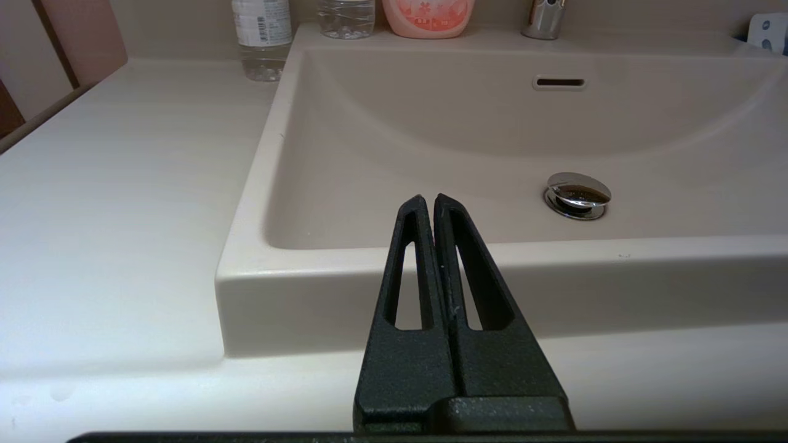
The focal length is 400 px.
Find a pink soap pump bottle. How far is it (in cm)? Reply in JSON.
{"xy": [422, 19], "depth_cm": 44.4}
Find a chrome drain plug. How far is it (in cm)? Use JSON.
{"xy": [578, 195], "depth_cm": 41.2}
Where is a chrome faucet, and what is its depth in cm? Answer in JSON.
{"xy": [548, 20], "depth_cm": 47.6}
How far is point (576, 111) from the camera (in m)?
0.471
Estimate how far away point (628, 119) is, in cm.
47.8
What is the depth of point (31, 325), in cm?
20.6
